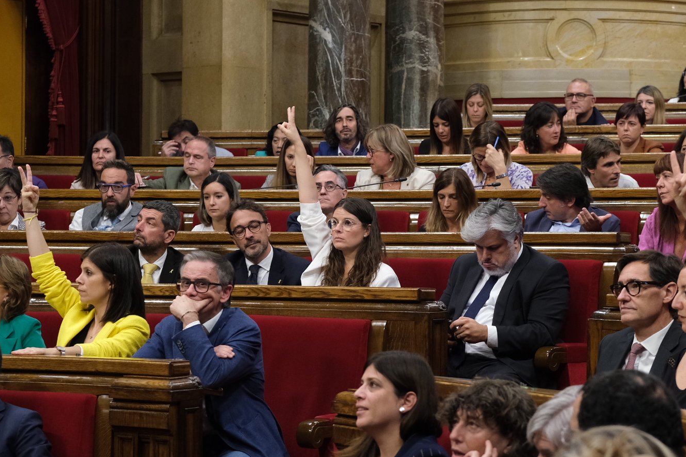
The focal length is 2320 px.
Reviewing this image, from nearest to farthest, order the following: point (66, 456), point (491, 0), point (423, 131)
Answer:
point (66, 456) < point (423, 131) < point (491, 0)

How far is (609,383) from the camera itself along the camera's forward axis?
2.94 meters

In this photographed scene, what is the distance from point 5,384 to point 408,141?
542 cm

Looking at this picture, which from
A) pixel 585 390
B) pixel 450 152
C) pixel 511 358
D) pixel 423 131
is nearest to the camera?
pixel 585 390

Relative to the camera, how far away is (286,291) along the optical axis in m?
6.80

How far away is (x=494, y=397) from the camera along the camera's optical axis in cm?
410

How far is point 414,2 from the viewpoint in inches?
698

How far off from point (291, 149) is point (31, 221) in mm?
3169

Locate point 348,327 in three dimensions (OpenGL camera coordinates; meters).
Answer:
(0.02, -0.27, -6.30)

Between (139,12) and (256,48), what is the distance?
1000mm

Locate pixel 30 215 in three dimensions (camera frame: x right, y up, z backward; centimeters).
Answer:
(-113, 5, -841)

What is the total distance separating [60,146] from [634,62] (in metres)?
4.99

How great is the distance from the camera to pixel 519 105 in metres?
17.8

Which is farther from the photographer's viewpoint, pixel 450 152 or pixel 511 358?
pixel 450 152

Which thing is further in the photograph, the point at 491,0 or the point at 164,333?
the point at 491,0

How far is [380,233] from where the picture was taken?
764cm

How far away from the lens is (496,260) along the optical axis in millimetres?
7166

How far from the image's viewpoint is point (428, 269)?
7984 millimetres

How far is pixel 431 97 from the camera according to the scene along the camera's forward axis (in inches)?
704

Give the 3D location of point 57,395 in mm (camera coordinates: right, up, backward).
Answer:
(-695, -406, -5646)

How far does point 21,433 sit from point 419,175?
18.2 feet

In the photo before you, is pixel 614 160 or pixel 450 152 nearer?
pixel 614 160

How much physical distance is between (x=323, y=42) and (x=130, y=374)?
445 inches
